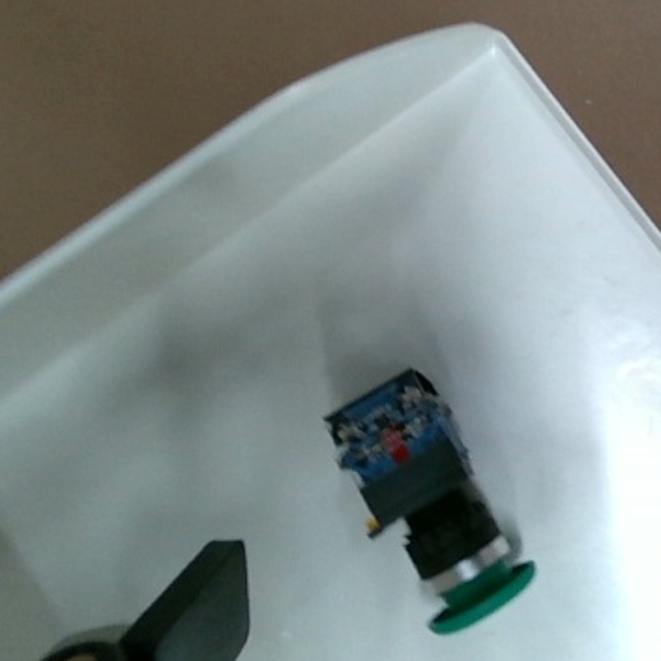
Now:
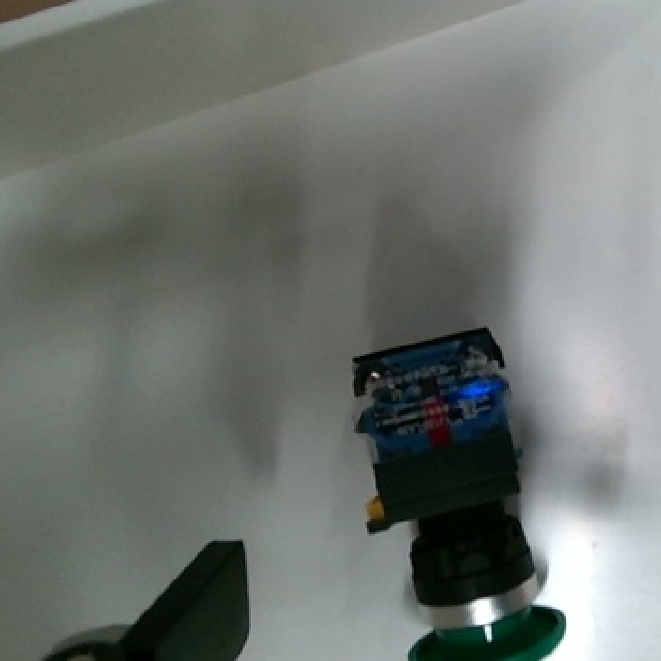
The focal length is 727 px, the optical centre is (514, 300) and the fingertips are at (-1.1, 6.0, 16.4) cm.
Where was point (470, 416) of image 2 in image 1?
[418, 434]
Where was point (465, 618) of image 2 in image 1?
[455, 579]
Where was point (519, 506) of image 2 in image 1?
[482, 492]
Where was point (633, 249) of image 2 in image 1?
[512, 279]
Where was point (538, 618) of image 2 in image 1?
[514, 568]
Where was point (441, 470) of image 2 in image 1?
[408, 479]
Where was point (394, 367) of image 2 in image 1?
[354, 416]
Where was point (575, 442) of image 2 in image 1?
[512, 433]
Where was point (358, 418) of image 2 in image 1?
[340, 460]
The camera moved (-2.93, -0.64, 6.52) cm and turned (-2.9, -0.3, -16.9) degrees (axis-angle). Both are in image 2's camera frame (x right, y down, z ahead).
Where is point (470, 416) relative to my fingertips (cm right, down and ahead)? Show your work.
In image 1: (418, 434)
Lens distortion: small
With the camera's turn undone = (418, 434) rotated by (2.9, 0.3, 16.9) degrees = (393, 364)
Disparity in x = 393 - 470 = -77 px
Pixels from centre = 393 - 514 = -121 px
Depth = (focal length · move right - pixels from centre · move ahead) / disparity = (727 · (-2.93) - (-121) · 6.52) / (-77) = (-2130.11 - (-788.92)) / (-77) = -1341.19 / (-77) = 17.4 cm
Right of the camera = (x - centre x) · depth / focal length = (470 - 514) · 17.4 / 727 = -1.1 cm
Down from the camera = (y - centre y) · depth / focal length = (416 - 300) · 17.4 / 727 = 2.8 cm
From the fingertips = (right, down, depth) - fingertips = (-1.1, 2.8, 17.4) - (-1.1, 6.0, 16.4) = (0.0, -3.2, 1.0) cm
Would the fingertips close on that exact spot? no
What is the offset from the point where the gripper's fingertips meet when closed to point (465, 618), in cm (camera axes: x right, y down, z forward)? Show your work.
In image 1: (455, 579)
Lens distortion: small
With the camera's turn undone = (455, 579) rotated by (2.9, 0.3, 16.9) degrees = (388, 510)
Disparity in y = 510 - 618 = -108 px
Pixels from centre = 510 - 300 = 210 px
Depth = (focal length · move down - pixels from centre · move ahead) / disparity = (727 · (-0.64) - 210 · 6.52) / (-108) = (-465.28 - 1369.2) / (-108) = -1834.48 / (-108) = 17.0 cm
Right of the camera = (x - centre x) · depth / focal length = (465 - 514) · 17.0 / 727 = -1.1 cm
Down from the camera = (y - centre y) · depth / focal length = (618 - 300) · 17.0 / 727 = 7.4 cm
From the fingertips = (right, down, depth) - fingertips = (-1.1, 7.4, 17.0) - (-1.1, 6.0, 16.4) = (0.0, 1.4, 0.6) cm
Would the fingertips close on that exact spot? maybe
